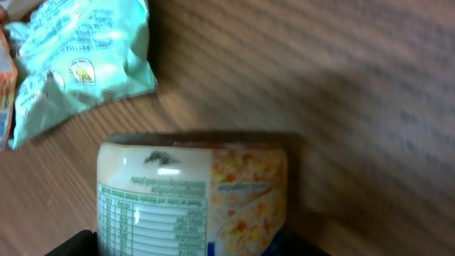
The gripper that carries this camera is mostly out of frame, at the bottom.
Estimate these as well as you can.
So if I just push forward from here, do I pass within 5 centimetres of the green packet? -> No.
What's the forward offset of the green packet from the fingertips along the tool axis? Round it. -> 5 centimetres.
